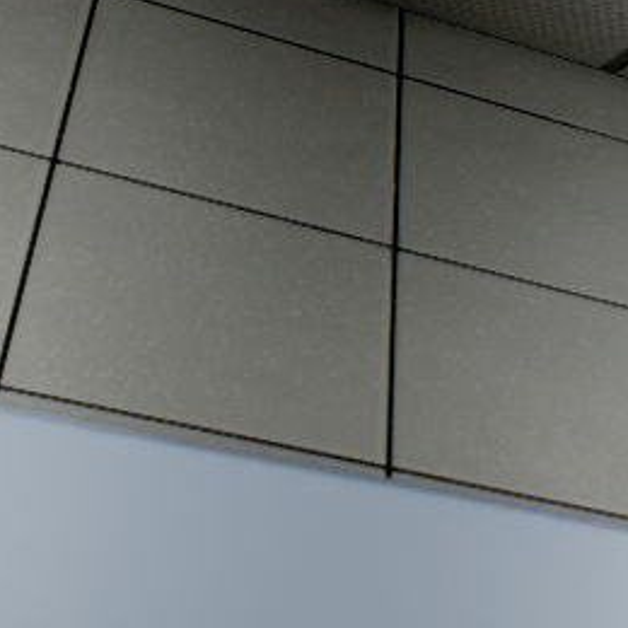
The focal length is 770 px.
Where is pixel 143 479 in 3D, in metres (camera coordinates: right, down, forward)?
(-0.30, 0.28, 1.38)

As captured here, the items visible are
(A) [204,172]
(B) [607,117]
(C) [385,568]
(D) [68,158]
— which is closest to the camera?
(C) [385,568]

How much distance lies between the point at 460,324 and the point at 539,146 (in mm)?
594

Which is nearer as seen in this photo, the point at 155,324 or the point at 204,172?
the point at 155,324

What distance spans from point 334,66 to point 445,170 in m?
0.38

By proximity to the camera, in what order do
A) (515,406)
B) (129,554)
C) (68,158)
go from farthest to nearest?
1. (515,406)
2. (68,158)
3. (129,554)

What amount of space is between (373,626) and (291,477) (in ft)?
0.86

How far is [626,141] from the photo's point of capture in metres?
2.28

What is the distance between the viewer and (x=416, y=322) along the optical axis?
1.85m

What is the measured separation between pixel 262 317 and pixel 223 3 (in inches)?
32.0

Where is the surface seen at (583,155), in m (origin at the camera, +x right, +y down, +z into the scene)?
(0.71, -0.44, 2.20)

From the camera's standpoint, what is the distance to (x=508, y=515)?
1.59 meters

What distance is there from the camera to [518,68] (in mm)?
2200

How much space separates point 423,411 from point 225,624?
0.64 m

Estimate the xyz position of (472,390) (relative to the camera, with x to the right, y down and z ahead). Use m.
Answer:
(0.33, 0.15, 1.87)

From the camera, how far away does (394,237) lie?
74.3 inches

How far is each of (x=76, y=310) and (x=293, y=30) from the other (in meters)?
0.93

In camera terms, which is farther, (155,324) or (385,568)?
(155,324)

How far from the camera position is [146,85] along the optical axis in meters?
1.71

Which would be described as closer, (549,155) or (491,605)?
(491,605)

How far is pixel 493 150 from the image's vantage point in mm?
2083

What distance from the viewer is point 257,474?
145cm

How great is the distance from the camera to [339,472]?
1.57m
